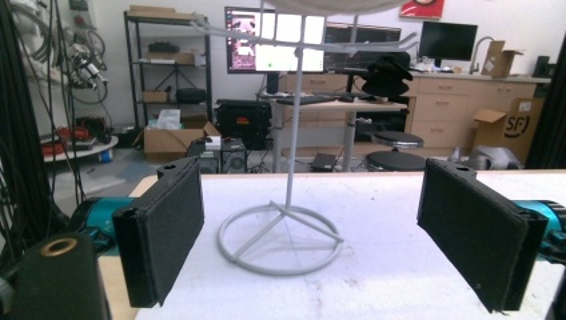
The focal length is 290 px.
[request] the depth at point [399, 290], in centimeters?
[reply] 26.2
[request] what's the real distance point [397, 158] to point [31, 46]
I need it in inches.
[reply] 108.6
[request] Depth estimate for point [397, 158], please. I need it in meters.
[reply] 1.482
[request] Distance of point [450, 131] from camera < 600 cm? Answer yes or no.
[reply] Yes.
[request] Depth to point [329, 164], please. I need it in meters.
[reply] 2.486
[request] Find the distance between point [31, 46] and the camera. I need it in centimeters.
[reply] 221.0
